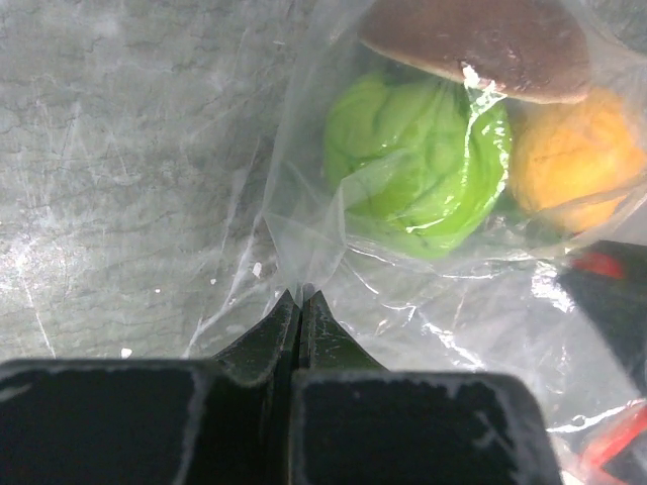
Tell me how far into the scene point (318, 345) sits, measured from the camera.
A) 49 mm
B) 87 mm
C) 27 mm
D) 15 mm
B
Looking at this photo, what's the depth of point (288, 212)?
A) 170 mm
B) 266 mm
A
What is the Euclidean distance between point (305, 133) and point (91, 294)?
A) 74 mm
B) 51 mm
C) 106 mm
C
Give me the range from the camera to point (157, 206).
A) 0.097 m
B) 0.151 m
B
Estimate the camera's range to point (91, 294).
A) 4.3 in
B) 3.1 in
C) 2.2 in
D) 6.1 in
D
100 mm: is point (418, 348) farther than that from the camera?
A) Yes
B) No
A
